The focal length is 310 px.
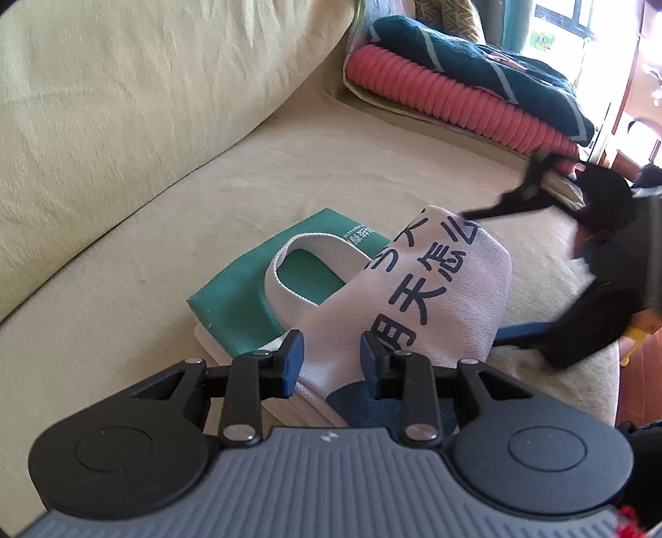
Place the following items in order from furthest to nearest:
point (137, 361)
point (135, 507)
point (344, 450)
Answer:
point (137, 361), point (344, 450), point (135, 507)

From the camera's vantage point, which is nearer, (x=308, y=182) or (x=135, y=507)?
(x=135, y=507)

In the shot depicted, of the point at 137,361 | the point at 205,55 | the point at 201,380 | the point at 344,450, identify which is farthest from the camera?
the point at 205,55

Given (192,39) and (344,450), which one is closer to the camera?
(344,450)

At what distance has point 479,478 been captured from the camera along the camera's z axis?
0.045 meters

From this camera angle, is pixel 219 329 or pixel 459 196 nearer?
pixel 219 329

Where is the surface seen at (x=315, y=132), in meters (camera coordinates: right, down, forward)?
(-0.026, -0.184, 0.368)

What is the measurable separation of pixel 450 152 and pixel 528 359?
0.988ft

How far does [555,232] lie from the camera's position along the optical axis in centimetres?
28.7

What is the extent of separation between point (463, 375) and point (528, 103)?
49.0 cm

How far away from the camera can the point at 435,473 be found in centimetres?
4.9

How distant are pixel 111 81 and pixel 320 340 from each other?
0.805ft

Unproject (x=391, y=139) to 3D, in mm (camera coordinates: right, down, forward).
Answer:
(74, -182, 379)

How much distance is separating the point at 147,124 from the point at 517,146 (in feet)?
1.676

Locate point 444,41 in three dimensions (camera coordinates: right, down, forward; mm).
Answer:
(186, -402, 394)

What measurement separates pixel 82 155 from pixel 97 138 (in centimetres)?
1.8

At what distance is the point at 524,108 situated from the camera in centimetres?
37.3

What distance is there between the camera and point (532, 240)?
0.882ft

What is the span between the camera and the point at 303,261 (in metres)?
0.195

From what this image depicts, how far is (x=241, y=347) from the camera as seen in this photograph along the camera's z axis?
15.1 cm

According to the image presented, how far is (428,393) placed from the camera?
77mm

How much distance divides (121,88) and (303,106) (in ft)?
1.015

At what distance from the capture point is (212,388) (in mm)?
87
